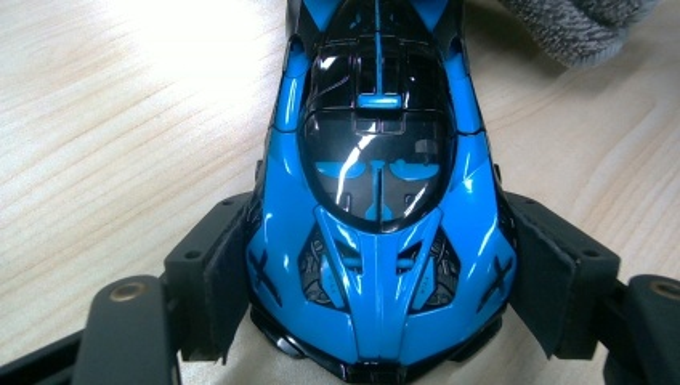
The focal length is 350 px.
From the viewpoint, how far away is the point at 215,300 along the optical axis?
2.57 inches

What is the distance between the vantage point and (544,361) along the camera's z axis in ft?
0.30

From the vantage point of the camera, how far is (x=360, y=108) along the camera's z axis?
3.39 inches

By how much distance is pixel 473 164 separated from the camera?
84mm

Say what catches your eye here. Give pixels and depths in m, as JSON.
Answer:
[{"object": "car", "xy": [377, 241], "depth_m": 0.076}, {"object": "cloth", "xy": [578, 28], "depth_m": 0.120}]

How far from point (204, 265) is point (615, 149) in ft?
0.47

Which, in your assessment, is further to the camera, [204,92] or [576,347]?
[204,92]

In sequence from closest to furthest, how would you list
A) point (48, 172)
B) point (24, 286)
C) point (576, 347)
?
1. point (576, 347)
2. point (24, 286)
3. point (48, 172)

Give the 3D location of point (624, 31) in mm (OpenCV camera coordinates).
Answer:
(100, -57, 122)

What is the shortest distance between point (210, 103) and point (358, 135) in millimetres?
83

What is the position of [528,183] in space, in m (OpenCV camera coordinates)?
(0.065, -0.003, 0.120)

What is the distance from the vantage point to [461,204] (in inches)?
3.13

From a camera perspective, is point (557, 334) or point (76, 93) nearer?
point (557, 334)

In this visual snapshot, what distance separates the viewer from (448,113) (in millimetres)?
89

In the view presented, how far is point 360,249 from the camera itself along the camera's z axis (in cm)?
7.6

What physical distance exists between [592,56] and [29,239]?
0.665 ft

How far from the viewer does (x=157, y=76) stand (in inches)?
5.86

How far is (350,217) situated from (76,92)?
5.46 inches
